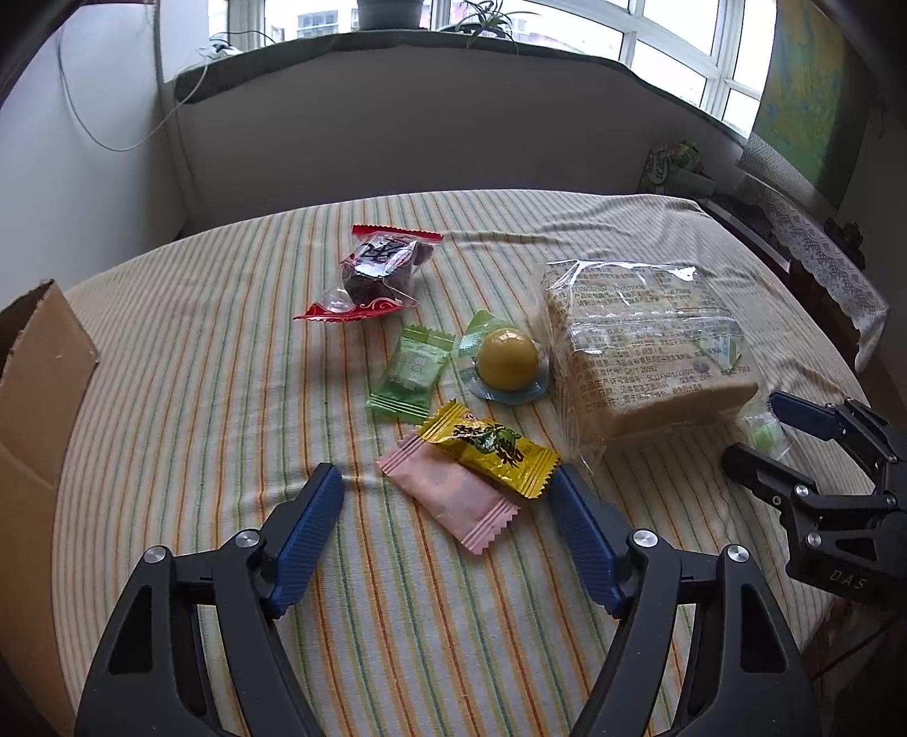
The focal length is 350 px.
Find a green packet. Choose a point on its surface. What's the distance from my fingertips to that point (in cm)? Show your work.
Where the fingertips would meet: at (446, 468), depth ≈ 13.1 cm
Green packet: at (411, 375), depth ≈ 14.3 cm
Forward = object depth - fingertip depth = 14.3 - 13.1 = 1.2 cm
Right of the fingertips ≈ -1.4 cm
Down from the fingertips ≈ -3.6 cm
Total distance = sqrt(forward^2 + right^2 + down^2) = sqrt(1.2^2 + (-1.4)^2 + (-3.6)^2) = 4.0 cm
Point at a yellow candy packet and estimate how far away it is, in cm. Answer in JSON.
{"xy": [491, 448], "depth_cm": 11.5}
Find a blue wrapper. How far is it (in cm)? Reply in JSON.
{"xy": [506, 363], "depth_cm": 13.5}
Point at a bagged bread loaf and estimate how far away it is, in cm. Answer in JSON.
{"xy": [641, 352], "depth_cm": 11.7}
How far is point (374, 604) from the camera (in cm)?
8.8
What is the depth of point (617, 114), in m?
0.555
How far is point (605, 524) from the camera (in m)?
0.075
